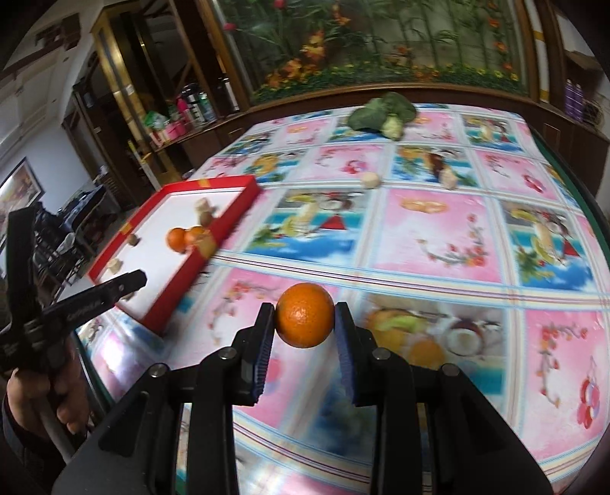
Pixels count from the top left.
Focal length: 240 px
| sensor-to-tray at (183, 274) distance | 23.3 cm |
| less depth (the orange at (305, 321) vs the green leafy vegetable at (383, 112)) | the orange |
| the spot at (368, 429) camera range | 10.9 cm |
